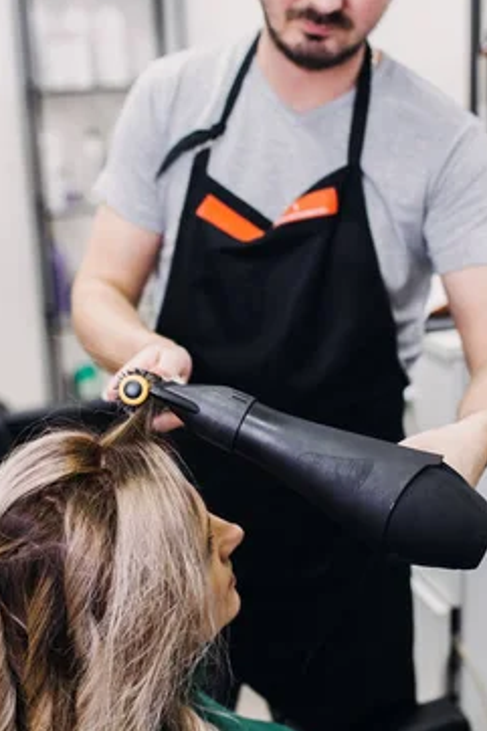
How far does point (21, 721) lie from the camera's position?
3.46 feet

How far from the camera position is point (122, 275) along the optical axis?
1.57m

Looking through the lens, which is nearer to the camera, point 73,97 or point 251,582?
point 251,582

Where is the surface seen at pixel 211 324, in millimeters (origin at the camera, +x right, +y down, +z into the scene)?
(-38, -49, 1443)

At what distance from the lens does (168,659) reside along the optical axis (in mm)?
1037

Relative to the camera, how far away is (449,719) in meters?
1.56

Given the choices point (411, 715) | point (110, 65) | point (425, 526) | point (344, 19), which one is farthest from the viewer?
point (110, 65)

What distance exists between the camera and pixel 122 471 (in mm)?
1052

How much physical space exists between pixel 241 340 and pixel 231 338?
0.05 feet

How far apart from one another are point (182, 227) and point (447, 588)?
0.76m

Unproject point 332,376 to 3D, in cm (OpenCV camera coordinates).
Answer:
(10, 1, 140)

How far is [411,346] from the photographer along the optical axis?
1517mm

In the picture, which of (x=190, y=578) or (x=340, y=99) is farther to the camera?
(x=340, y=99)

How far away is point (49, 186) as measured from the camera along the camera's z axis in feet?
12.9

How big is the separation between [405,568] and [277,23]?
0.66 meters

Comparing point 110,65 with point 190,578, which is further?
point 110,65

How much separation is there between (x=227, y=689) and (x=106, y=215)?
0.62 m

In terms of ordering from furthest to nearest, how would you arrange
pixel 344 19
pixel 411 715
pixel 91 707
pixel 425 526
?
1. pixel 411 715
2. pixel 344 19
3. pixel 91 707
4. pixel 425 526

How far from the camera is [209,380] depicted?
143cm

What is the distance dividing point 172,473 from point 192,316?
1.39ft

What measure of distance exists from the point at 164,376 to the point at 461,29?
139 cm

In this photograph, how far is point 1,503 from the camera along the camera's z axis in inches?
41.1

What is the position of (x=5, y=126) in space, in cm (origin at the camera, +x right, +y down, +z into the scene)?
(-79, -79, 401)
